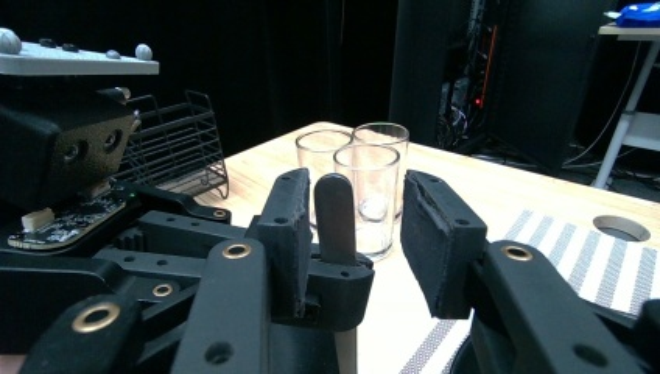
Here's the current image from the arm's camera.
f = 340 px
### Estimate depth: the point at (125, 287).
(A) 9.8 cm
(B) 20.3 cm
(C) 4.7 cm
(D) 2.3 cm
A

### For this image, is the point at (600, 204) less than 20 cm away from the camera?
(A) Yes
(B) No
B

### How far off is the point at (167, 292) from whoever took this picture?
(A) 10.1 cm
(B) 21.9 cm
A

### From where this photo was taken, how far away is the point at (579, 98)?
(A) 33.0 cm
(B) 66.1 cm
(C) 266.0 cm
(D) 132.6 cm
D

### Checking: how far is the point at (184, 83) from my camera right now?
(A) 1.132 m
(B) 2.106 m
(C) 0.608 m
A

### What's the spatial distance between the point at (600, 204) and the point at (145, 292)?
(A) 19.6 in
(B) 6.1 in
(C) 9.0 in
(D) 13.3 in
A

